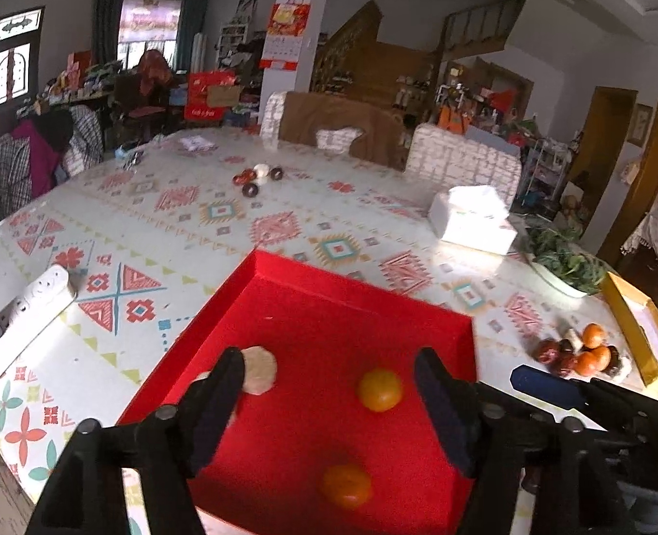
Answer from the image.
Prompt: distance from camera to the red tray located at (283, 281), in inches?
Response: 12.2 in

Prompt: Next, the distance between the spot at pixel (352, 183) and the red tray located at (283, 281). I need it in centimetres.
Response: 34.7 cm

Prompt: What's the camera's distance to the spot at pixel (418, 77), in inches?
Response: 126.7 in

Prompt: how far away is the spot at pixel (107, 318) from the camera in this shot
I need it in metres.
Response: 0.229 m

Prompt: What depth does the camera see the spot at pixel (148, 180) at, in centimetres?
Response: 47.2 cm

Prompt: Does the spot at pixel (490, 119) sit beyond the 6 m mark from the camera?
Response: no

